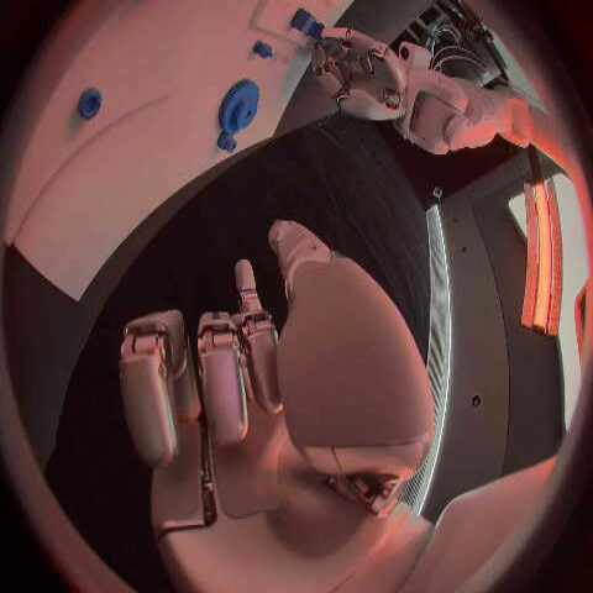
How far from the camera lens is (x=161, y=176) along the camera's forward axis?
127 millimetres

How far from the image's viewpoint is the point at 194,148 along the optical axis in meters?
0.14

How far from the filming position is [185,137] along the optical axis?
0.12 meters

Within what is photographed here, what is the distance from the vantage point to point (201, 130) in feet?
0.44

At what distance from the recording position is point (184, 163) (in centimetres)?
14.8
